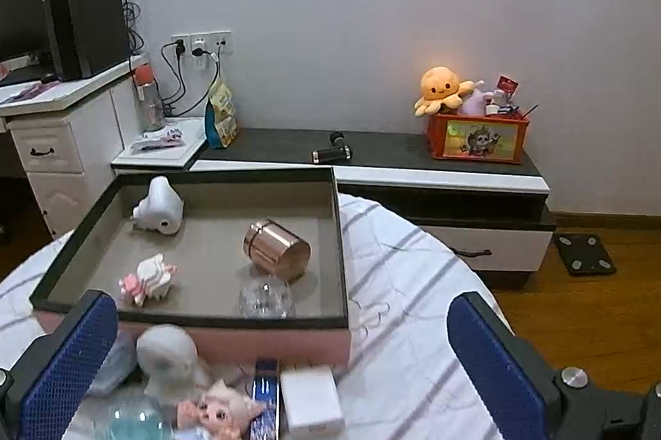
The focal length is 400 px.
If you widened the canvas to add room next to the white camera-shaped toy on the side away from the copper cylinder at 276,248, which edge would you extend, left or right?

left

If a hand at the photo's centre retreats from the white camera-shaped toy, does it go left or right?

right

